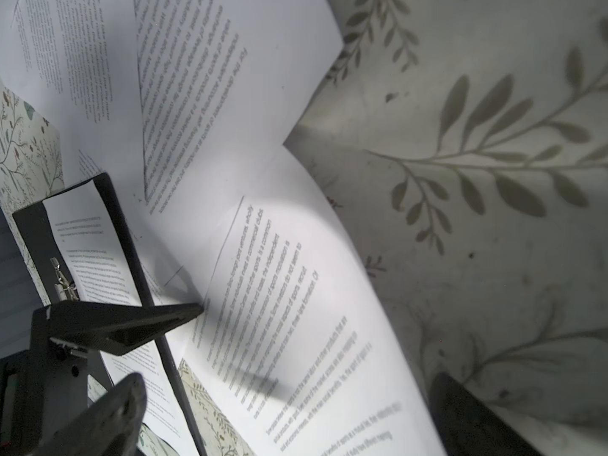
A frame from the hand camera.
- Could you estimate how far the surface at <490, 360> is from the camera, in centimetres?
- around 9.5 cm
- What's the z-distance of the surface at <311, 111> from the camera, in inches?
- around 4.1 in
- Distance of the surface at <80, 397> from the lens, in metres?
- around 0.169 m
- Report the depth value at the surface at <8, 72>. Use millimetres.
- around 286 mm
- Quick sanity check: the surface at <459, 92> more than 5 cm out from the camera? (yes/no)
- yes
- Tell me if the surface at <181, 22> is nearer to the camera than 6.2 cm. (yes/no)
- no
